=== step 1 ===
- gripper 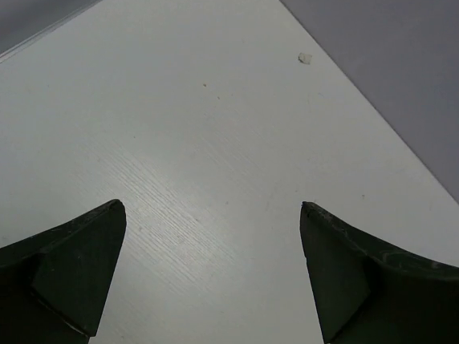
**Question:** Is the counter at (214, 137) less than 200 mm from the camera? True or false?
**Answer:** False

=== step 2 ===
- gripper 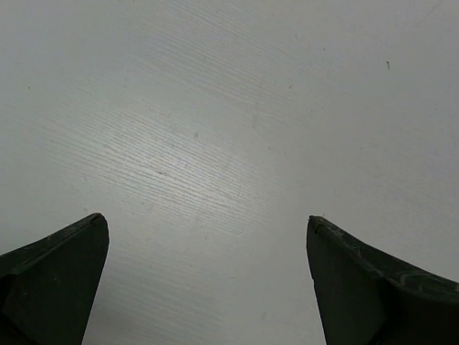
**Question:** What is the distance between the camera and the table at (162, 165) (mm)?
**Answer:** ~338 mm

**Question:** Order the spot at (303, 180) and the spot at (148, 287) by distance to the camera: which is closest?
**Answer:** The spot at (148, 287)

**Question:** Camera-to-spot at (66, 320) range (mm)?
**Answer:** ~107 mm

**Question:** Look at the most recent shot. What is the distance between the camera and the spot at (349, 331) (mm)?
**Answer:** ~102 mm

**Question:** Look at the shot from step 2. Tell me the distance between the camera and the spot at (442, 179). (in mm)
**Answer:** ~446 mm

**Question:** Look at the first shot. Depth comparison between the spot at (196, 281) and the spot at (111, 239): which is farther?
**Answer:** The spot at (196, 281)

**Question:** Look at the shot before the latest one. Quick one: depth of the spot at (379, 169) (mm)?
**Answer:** ~582 mm

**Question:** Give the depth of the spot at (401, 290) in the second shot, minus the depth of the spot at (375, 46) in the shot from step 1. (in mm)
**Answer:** -456 mm

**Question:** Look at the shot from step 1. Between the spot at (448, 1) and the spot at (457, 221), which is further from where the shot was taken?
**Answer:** The spot at (457, 221)

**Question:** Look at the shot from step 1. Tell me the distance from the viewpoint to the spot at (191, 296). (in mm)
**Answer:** ~398 mm

